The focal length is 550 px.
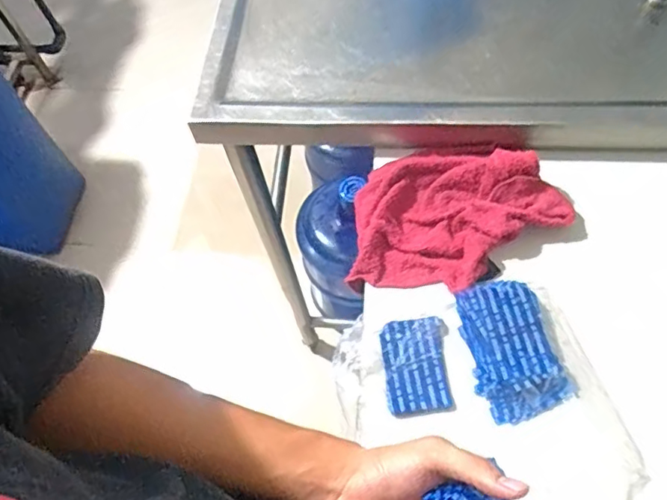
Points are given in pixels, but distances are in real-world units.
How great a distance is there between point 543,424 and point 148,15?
1889 millimetres

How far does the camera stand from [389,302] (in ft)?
1.77

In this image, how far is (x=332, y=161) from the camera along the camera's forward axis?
1.28 m

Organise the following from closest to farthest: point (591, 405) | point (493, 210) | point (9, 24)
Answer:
point (591, 405) < point (493, 210) < point (9, 24)

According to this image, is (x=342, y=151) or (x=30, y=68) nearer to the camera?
(x=342, y=151)

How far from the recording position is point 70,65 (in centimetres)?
192.8

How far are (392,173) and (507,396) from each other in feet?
0.83

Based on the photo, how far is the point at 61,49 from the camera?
1.87 metres

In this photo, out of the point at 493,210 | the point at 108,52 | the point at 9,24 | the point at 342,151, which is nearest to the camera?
the point at 493,210

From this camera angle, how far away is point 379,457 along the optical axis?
0.36 m

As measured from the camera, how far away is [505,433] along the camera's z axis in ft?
1.57

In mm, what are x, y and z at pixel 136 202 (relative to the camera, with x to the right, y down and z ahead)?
(-581, -140, 1628)

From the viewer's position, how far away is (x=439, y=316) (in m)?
0.54

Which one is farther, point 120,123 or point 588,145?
point 120,123

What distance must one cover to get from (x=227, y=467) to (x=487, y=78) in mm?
487

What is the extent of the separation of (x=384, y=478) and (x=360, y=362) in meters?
0.16

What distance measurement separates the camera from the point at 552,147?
0.59 meters

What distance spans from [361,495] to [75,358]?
19.9 centimetres

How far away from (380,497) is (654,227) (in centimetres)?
40.6

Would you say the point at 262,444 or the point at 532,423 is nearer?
the point at 262,444

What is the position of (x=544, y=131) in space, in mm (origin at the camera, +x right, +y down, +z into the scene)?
(222, -125, 580)

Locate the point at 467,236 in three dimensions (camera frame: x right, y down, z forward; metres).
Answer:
(0.134, -0.013, 0.552)

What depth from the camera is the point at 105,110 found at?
1923mm
